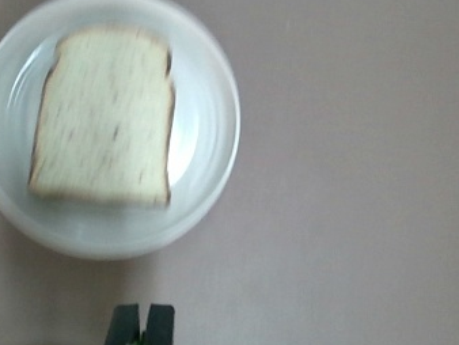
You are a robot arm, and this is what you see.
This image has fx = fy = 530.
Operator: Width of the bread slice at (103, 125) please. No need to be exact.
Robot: Just about 10 cm.
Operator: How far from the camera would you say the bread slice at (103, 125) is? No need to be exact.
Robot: About 41 cm.
